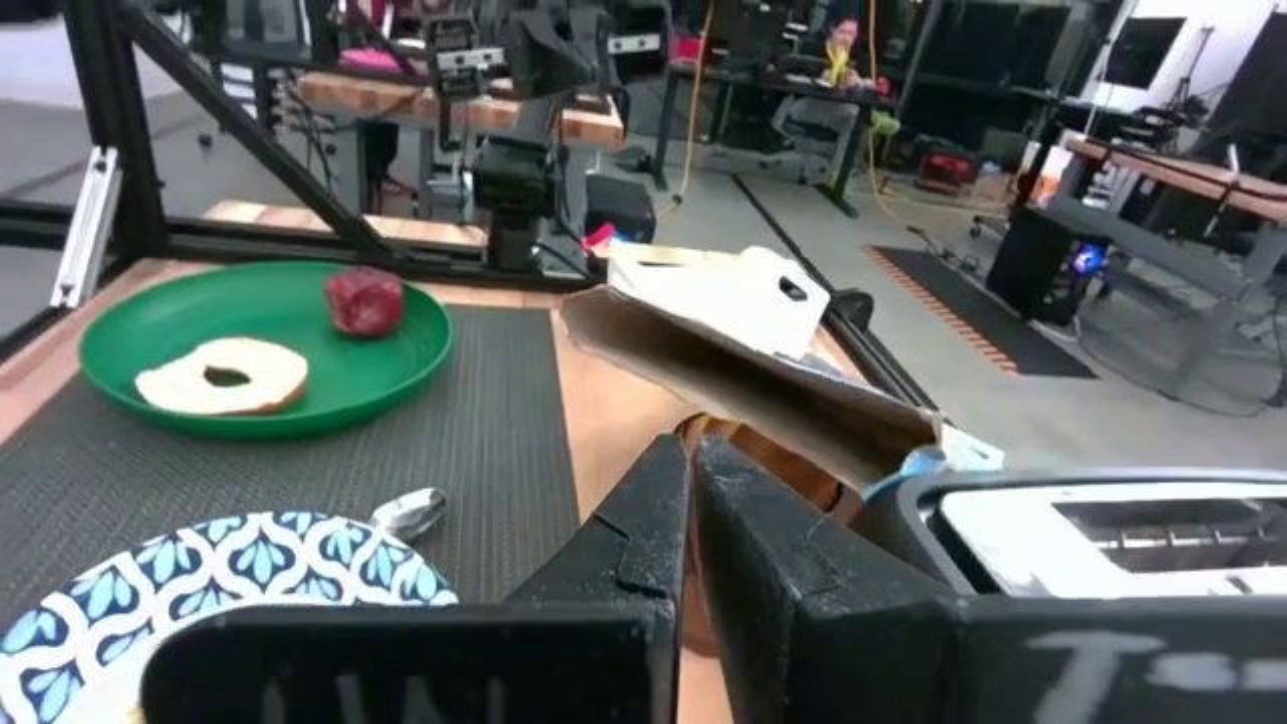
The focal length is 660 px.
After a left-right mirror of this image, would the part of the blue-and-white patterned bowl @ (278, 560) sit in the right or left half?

Right

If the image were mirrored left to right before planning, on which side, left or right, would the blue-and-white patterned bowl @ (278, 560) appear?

Right

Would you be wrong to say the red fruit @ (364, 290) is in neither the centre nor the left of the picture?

Yes

